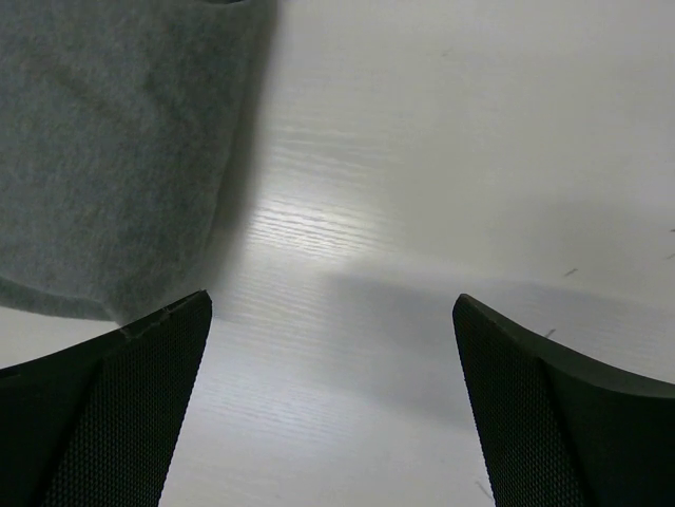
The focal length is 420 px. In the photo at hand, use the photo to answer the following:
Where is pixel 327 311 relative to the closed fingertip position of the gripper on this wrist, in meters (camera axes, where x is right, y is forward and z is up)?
(-0.006, 0.097, -0.017)

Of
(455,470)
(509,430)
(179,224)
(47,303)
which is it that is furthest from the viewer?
(47,303)

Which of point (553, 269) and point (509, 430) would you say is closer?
point (509, 430)

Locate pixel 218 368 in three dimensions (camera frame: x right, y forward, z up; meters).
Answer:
(-0.080, 0.259, -0.074)

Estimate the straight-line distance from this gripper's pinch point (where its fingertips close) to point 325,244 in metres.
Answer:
0.099

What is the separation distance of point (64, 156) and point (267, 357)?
15.6 cm

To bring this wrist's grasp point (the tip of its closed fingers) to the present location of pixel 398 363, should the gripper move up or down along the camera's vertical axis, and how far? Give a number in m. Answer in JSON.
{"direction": "down", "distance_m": 0.047}

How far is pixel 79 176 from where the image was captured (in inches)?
8.29

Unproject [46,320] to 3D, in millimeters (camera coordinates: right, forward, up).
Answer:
(-205, 280, -48)

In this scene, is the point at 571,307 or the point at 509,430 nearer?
the point at 509,430

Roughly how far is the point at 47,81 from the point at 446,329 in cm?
25.2

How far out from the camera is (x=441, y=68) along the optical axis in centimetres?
23.0

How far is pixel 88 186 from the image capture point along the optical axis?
209mm

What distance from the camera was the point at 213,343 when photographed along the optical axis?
0.849 feet

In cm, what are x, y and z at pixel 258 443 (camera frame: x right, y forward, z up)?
(-5.5, 25.6, -12.0)

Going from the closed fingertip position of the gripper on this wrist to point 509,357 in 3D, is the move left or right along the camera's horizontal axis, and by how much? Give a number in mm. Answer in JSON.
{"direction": "right", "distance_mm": 45}

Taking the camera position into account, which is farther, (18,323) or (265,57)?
(18,323)

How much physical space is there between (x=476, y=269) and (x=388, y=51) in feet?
0.438

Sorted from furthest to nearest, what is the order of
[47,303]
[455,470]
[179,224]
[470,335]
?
[47,303], [455,470], [179,224], [470,335]

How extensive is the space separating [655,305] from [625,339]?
23 millimetres

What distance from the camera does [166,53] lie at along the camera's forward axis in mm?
204

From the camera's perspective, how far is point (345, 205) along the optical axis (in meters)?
0.242

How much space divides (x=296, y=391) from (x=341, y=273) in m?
0.077

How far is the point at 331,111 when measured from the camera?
242mm

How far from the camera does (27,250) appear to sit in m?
0.219

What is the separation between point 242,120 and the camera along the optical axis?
25.1 cm

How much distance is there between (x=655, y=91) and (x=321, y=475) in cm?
28.4
